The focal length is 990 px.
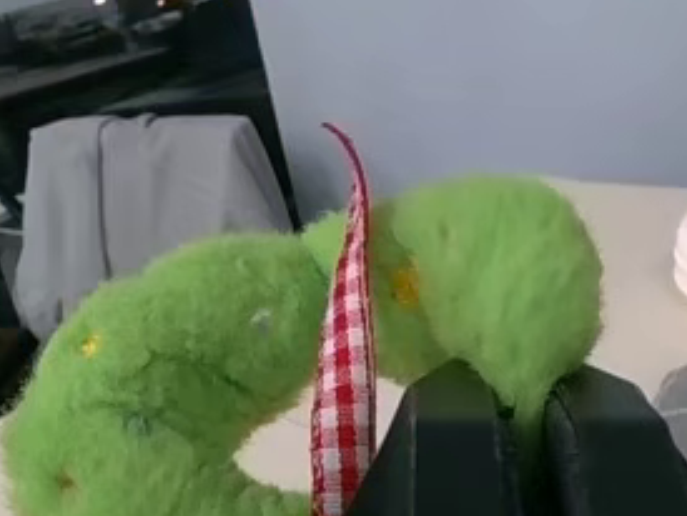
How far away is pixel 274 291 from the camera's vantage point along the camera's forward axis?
0.368 ft

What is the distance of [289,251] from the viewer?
0.116 m

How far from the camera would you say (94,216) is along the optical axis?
4.570 ft

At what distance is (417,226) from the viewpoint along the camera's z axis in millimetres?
102

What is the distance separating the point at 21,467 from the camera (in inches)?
4.23

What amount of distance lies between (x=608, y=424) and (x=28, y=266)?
145.8 cm

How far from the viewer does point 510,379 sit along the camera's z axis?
0.086 meters

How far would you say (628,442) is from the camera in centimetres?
7.6

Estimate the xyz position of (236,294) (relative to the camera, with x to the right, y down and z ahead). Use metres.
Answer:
(-0.012, 0.004, 0.112)

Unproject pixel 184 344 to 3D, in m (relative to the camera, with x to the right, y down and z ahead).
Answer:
(-0.017, 0.010, 0.110)

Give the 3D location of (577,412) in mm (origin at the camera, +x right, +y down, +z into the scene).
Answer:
(20, 13, 81)

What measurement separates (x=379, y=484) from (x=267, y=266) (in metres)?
0.041

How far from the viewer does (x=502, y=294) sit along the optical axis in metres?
0.089

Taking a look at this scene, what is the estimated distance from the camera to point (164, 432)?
106 millimetres

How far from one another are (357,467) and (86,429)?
0.030 metres
